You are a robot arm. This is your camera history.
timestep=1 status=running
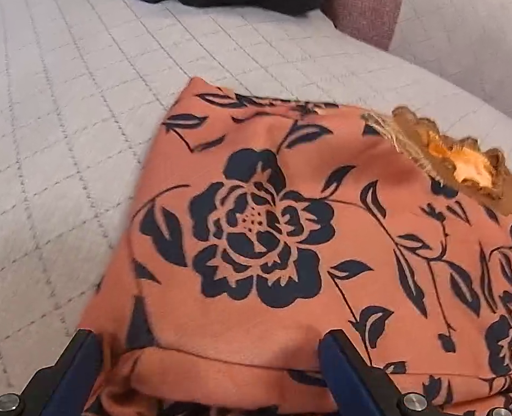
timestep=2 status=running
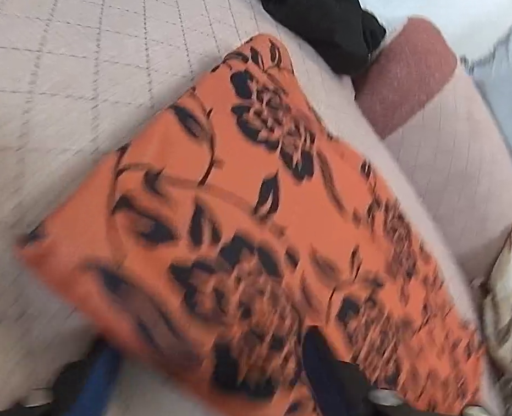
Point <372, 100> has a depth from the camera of 0.47 m.
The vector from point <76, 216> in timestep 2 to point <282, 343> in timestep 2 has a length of 0.09 m.
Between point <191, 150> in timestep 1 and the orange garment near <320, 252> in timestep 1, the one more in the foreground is the orange garment near <320, 252> in timestep 1.
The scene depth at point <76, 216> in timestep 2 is 0.09 m.
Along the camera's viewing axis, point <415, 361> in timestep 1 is 0.13 m out.
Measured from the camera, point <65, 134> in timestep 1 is 0.19 m away.
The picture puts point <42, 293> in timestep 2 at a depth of 0.09 m.
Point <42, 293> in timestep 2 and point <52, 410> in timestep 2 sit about 0.04 m from each other.
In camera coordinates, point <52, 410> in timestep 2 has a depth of 0.06 m.
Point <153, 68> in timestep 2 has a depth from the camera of 0.17 m.
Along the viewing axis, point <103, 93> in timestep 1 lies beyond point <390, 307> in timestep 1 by 0.08 m.
